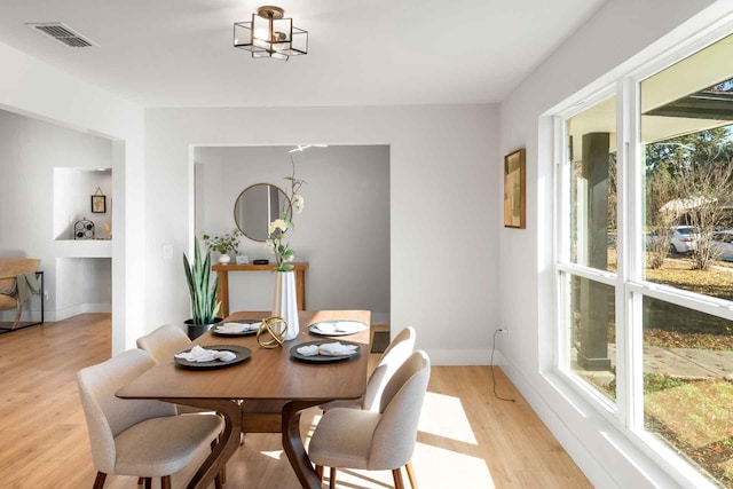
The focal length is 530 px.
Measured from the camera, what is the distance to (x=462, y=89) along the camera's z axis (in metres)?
4.30

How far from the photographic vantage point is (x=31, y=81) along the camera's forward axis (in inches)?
135

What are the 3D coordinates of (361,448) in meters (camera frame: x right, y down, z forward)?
(-0.02, 0.79, 2.06)

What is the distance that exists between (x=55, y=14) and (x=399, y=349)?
242 centimetres

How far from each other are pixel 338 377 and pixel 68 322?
6.29 m

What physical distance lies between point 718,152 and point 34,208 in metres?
7.63

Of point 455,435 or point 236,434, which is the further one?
point 455,435

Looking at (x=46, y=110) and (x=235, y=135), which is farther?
(x=235, y=135)

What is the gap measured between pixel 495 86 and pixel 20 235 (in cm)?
640

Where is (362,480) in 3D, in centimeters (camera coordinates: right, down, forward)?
(-2, 120, 270)

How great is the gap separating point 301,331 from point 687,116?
2081mm

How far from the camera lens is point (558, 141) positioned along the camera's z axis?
3576 millimetres

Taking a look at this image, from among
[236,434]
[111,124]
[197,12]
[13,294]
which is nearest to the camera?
[236,434]

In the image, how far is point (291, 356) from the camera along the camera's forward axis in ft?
7.72

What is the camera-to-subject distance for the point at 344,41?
10.2 ft

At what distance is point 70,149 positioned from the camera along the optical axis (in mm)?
6957

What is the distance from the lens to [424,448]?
312 cm

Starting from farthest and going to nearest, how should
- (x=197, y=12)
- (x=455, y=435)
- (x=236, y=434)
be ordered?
(x=455, y=435), (x=197, y=12), (x=236, y=434)

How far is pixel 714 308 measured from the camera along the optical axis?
1868 millimetres

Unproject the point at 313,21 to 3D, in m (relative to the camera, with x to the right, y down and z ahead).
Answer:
(-0.28, -1.17, 2.78)

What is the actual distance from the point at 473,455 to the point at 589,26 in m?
2.41

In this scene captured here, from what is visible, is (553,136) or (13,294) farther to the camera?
(13,294)

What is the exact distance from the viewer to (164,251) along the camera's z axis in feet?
16.3
